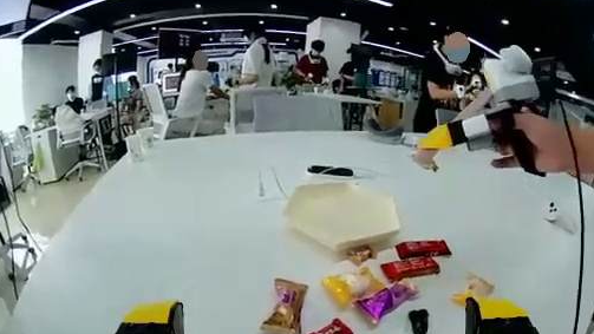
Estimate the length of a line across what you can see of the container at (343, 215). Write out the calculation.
Real size: about 20.5 cm
Opposite edges: (288, 199), (395, 236)
Apparent size = sqrt((395 - 288)^2 + (236 - 199)^2) = 113 px
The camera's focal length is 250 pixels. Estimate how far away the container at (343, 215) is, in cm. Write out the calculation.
Depth = focal length * real size / apparent size = 250 * 20.5 / 113 = 45.4 cm
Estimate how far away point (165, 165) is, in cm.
65.3
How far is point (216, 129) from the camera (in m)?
2.371
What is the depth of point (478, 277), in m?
0.322
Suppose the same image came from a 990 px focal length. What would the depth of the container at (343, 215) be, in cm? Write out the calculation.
Depth = focal length * real size / apparent size = 990 * 20.5 / 113 = 179.6 cm
